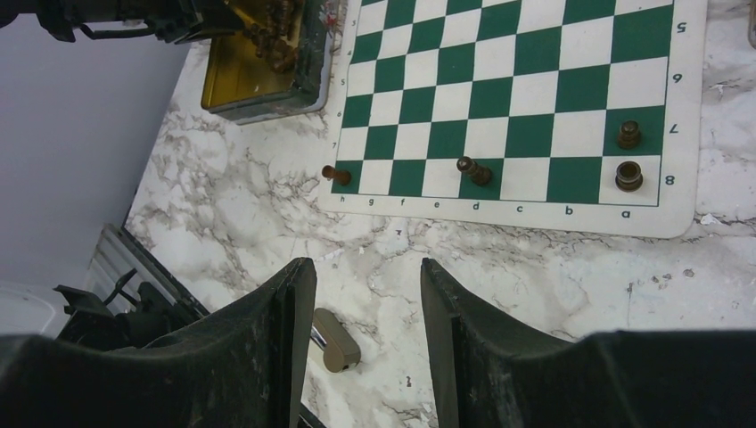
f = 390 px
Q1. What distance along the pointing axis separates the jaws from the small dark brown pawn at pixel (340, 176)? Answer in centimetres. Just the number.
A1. 21

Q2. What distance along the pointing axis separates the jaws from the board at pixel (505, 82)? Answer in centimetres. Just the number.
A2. 23

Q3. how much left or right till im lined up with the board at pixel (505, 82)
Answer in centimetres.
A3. right: 12

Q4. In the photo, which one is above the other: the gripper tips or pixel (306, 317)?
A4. the gripper tips

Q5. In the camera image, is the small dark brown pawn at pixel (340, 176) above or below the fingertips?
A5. above

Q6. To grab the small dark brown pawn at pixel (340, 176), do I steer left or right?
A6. left

